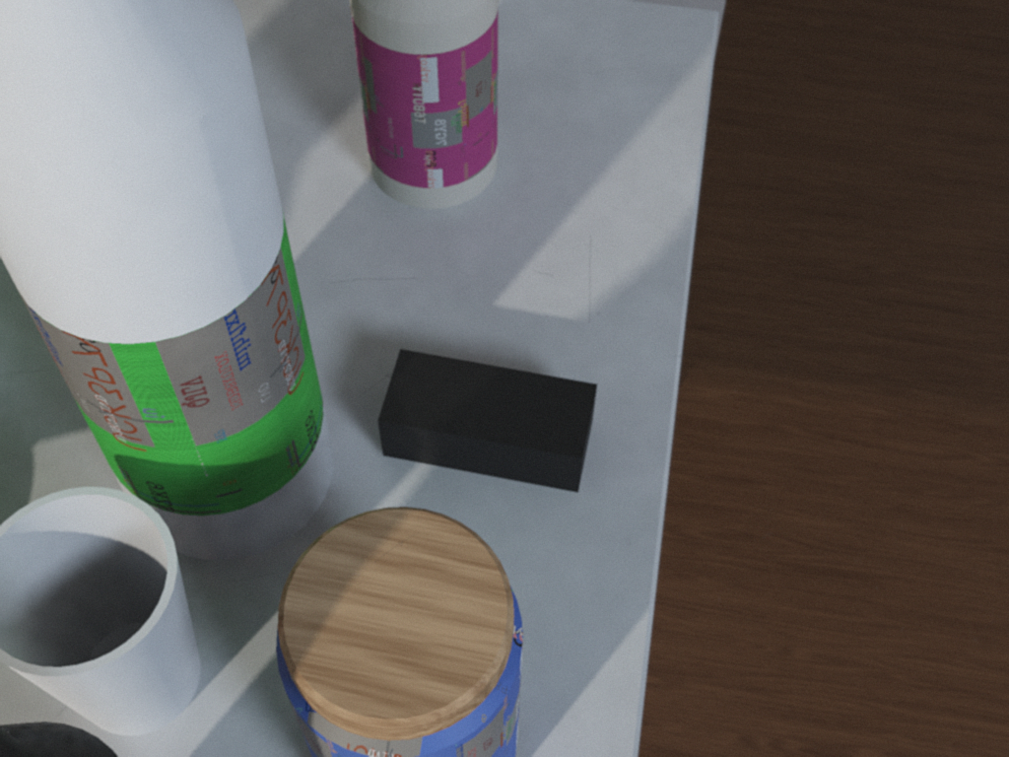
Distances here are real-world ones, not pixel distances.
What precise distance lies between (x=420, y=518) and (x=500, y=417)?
13.6cm

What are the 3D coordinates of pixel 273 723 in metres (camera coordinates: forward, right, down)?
(0.473, -0.088, 0.132)

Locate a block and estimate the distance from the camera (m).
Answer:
(488, 420), 0.514 m

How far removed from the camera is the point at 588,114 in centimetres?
65.3

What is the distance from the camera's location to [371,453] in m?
0.539

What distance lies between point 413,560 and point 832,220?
4.206ft

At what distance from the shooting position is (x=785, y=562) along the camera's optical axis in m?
1.296

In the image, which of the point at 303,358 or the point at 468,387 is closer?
the point at 303,358

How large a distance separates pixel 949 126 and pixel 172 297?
1483 mm

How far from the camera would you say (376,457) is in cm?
53.8

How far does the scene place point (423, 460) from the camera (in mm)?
534

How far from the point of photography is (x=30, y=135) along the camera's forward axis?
0.312 m

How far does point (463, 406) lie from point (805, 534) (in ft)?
2.879

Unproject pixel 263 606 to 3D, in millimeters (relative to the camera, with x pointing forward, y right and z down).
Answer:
(499, -97, 92)

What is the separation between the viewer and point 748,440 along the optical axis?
1.377 m

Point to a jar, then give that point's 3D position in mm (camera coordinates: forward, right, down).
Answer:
(401, 640), at (362, -30, 76)

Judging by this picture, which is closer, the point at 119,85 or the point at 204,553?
the point at 119,85

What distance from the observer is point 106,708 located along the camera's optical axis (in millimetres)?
430
